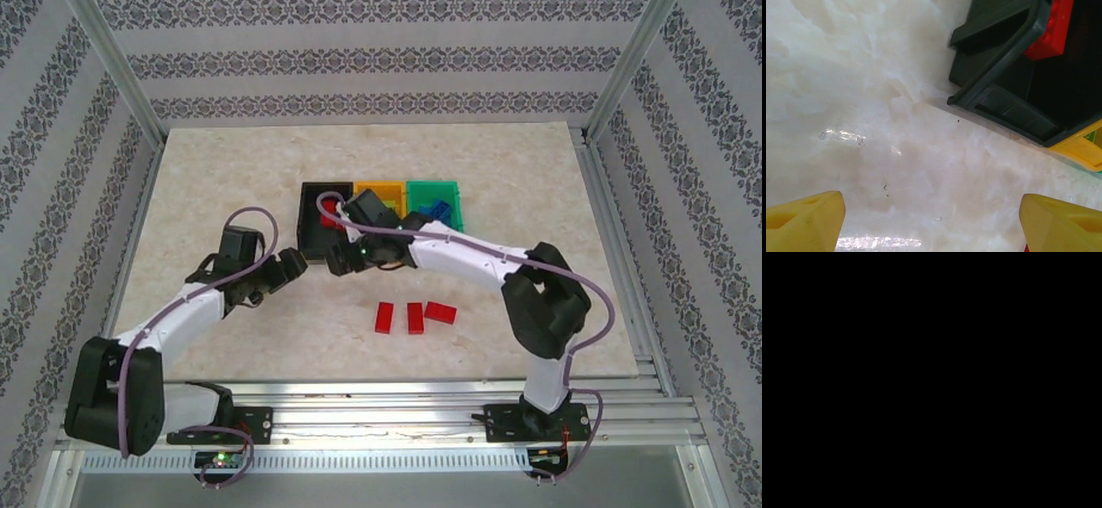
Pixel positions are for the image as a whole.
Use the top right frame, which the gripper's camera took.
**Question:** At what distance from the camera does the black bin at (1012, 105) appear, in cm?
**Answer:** About 15 centimeters.

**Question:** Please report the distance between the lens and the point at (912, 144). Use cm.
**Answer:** About 16 centimeters from the camera.

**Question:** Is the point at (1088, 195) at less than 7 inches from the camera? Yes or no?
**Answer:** No

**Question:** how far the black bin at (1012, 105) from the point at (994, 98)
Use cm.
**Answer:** Close to 2 centimeters.

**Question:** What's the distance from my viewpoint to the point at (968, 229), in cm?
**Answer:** Roughly 19 centimeters.

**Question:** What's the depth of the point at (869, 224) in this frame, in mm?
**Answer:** It's roughly 141 millimeters from the lens.

